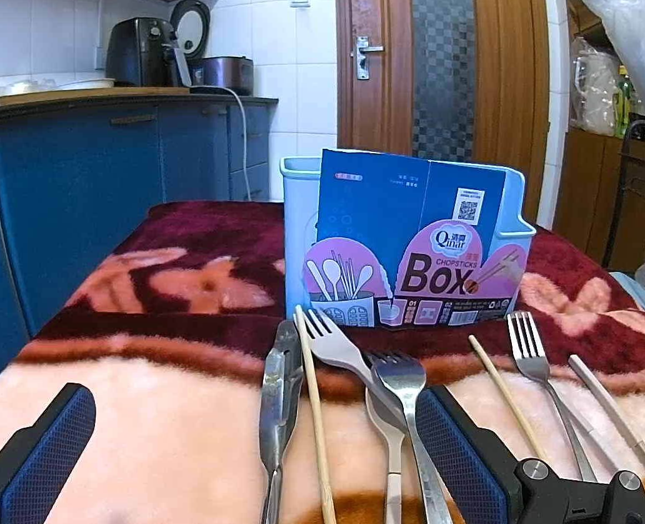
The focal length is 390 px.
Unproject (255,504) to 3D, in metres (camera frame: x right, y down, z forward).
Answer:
(-0.024, 0.097, 0.132)

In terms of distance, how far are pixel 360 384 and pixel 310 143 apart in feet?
4.881

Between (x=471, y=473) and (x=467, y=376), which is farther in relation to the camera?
(x=467, y=376)

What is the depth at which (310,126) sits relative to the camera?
155.3 centimetres

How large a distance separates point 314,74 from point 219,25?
49.7 centimetres

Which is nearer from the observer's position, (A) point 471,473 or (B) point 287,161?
(A) point 471,473

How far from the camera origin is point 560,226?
124.0cm

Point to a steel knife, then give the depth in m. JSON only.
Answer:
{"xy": [280, 409], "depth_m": 0.174}

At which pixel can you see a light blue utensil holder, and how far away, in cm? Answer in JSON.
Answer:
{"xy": [404, 248], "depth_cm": 23.9}

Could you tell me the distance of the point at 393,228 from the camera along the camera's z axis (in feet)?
0.772

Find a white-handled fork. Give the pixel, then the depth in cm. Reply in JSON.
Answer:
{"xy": [337, 349], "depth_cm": 22.7}

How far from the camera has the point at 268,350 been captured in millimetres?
228

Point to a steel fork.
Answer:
[410,398]

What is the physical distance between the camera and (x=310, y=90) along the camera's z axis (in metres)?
1.494

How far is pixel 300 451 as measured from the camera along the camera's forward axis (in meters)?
0.161

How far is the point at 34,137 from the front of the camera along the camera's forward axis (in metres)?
0.498

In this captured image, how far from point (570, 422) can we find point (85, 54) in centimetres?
155.8

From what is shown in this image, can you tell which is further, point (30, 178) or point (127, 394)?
point (30, 178)

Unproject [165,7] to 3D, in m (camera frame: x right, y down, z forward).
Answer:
(-0.669, -1.198, 1.395)

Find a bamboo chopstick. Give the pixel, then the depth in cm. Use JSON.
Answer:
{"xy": [320, 460], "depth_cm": 15.4}

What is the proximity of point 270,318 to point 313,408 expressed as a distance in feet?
0.307

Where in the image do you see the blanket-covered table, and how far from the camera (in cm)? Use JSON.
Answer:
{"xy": [154, 442], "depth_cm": 15.5}

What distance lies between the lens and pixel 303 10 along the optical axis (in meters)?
1.364
